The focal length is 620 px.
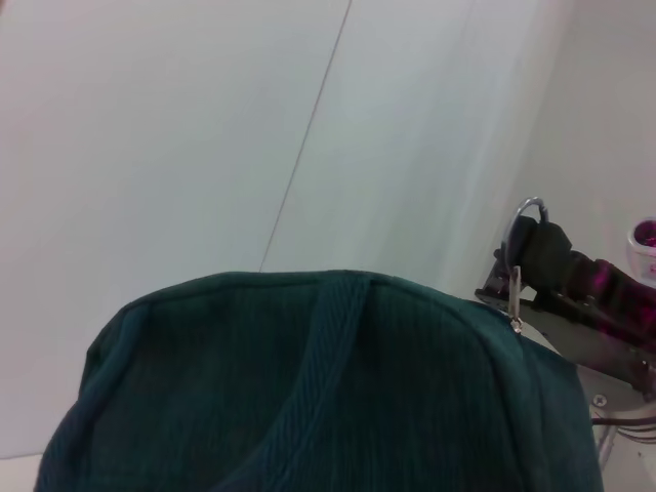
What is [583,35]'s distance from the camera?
4.897 feet

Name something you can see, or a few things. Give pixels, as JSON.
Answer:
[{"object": "bag", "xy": [309, 390]}]

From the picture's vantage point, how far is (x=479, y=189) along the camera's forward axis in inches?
50.15

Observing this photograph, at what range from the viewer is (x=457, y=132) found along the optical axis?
106.6 centimetres

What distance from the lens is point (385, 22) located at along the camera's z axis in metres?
0.741

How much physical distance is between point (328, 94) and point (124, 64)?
282 mm

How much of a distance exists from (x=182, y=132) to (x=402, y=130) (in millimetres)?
432

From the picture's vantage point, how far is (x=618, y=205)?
4.690ft

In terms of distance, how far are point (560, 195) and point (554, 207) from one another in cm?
3.2

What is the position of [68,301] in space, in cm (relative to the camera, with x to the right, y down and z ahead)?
(-19.2, 4.0, 47.7)

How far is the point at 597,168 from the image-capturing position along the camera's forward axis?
4.760 ft

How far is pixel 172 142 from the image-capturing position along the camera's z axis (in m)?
0.516

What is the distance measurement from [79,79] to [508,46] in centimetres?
92.1

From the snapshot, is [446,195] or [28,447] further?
[446,195]

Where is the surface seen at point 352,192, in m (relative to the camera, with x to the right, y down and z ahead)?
(0.040, -0.074, 0.815)

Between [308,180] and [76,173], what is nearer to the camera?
[76,173]

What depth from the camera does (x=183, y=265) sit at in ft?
1.895

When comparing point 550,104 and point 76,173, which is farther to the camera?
point 550,104
